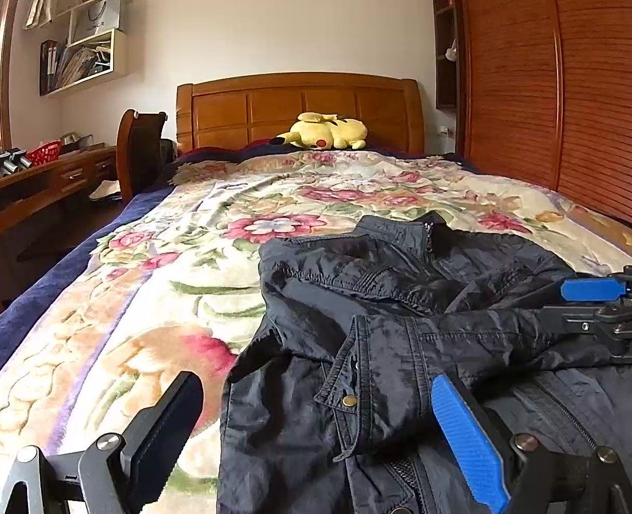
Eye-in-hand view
**Of the spot at (480, 349) and the spot at (272, 183), is the latter farther from the camera?**
Yes.

**Is the separation between the spot at (499, 168) and the camera under 2000 millimetres?**
Yes.

**Which is more close to camera, the spot at (258, 460) or the spot at (336, 176)?**
The spot at (258, 460).

**Guess how far the spot at (500, 159) is from the lens. (in millimeters)**
Roughly 1345 millimetres.

